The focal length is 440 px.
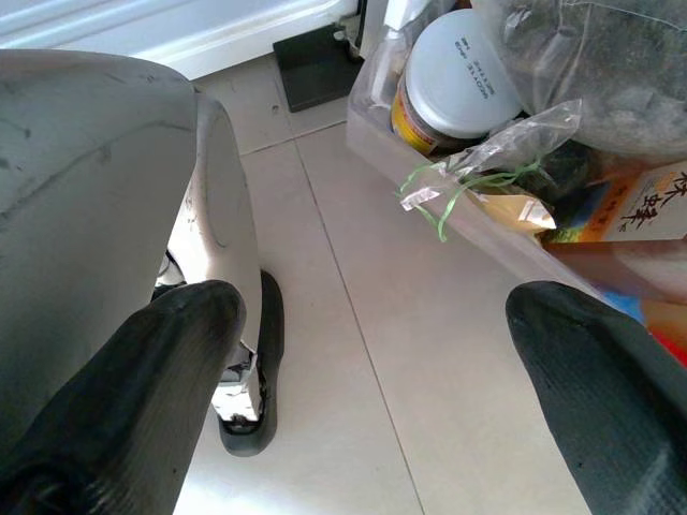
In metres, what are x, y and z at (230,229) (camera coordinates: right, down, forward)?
(-0.062, -0.013, 0.238)

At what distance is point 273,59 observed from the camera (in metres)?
0.630

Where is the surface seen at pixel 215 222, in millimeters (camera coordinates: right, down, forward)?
(-65, -16, 220)

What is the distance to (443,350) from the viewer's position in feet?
1.796

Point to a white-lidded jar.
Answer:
[472, 76]

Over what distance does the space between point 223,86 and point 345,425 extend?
0.509m

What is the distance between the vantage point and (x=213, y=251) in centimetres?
22.2

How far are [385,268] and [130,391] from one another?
1.693 feet

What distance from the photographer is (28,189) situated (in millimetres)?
82

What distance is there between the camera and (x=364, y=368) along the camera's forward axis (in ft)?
1.794

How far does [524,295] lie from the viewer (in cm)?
9.3

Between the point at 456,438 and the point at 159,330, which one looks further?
the point at 456,438

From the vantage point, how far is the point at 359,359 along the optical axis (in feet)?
1.801

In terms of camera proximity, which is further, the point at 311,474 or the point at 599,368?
the point at 311,474

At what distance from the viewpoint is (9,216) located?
7.7 centimetres

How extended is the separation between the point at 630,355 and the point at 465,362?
0.506 metres

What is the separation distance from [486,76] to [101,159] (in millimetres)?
276

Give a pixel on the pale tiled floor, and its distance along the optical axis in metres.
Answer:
(408,354), 0.549 metres

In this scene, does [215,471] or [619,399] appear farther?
[215,471]
